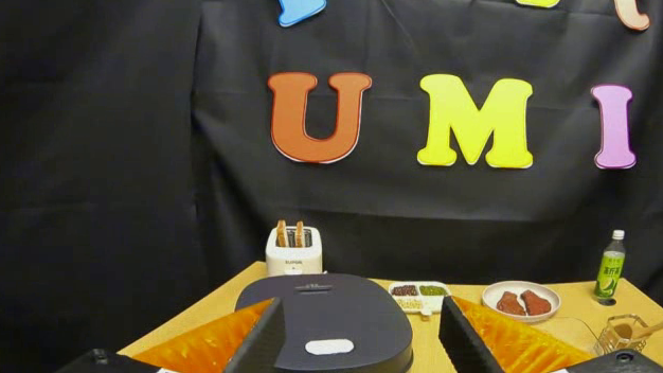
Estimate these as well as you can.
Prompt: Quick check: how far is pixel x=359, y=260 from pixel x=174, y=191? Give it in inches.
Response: 24.3

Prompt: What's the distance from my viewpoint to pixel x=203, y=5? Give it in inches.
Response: 36.9

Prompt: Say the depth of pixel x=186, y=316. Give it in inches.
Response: 25.1

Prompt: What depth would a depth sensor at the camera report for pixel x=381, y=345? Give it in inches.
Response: 12.7

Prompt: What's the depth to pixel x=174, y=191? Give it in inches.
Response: 38.4

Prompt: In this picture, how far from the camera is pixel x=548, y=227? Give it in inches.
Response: 33.8

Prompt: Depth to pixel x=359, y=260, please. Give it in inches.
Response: 39.2

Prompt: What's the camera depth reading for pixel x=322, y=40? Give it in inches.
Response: 36.8

